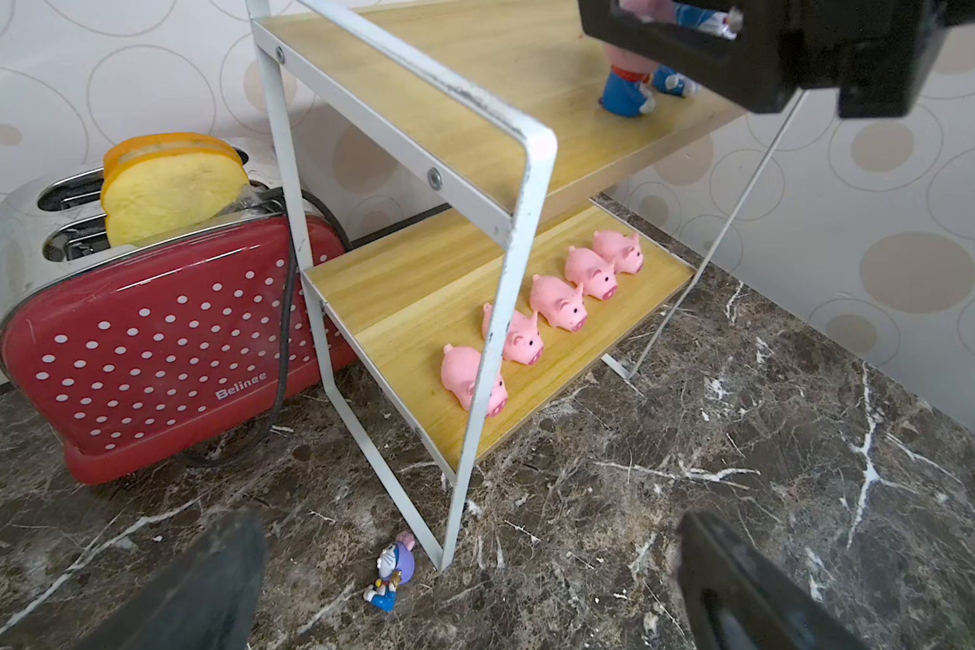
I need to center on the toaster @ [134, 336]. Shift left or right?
left
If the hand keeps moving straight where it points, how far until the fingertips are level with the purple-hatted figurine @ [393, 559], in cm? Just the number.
15.1
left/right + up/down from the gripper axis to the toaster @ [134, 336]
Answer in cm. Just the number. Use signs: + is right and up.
(-24.0, -8.3)
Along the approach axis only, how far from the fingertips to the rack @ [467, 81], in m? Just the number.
0.083
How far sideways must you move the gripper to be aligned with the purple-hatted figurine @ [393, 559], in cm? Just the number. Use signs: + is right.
-5.9
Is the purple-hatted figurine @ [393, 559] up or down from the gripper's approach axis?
down
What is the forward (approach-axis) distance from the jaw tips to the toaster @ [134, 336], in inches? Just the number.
7.9
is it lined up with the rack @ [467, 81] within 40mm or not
no
